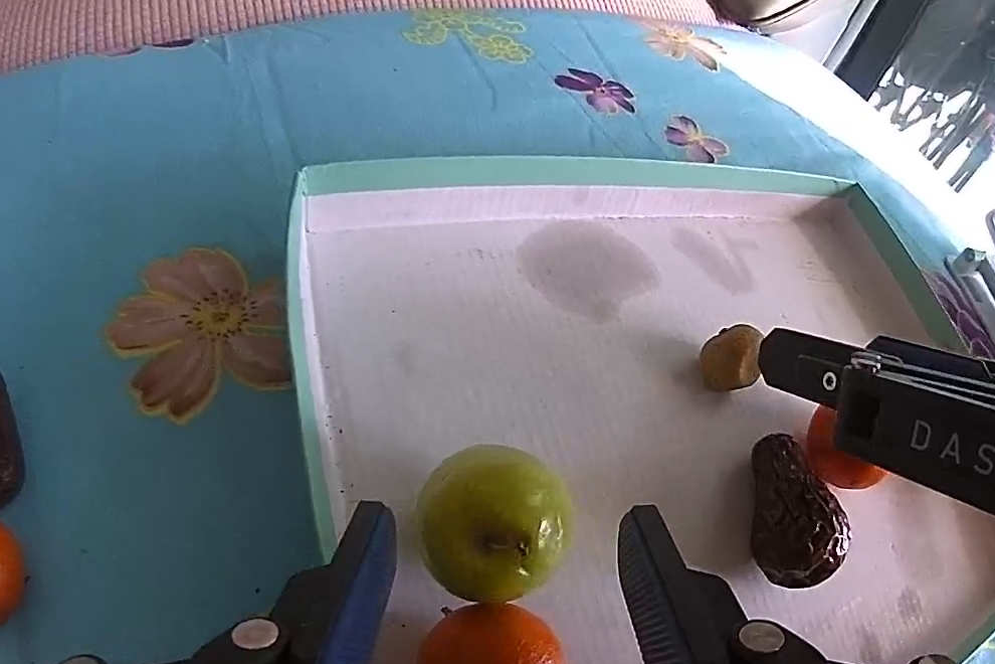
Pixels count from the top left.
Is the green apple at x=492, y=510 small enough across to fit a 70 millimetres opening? Yes
